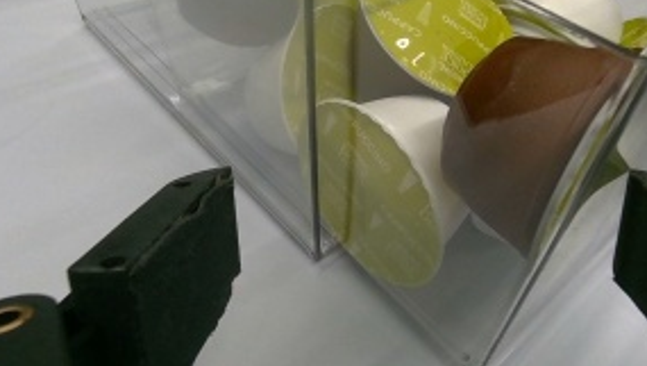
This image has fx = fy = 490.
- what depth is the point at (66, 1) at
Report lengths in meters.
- 0.273 meters.
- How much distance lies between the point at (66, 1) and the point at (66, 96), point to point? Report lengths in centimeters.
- It's about 8.5 centimeters.
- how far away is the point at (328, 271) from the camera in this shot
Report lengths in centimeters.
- The point at (328, 271) sits about 15.9 centimeters away.
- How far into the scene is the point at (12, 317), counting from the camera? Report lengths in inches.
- 2.8 inches, roughly.
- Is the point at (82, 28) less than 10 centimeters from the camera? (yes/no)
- no
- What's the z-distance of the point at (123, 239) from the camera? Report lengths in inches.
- It's roughly 3.0 inches from the lens.
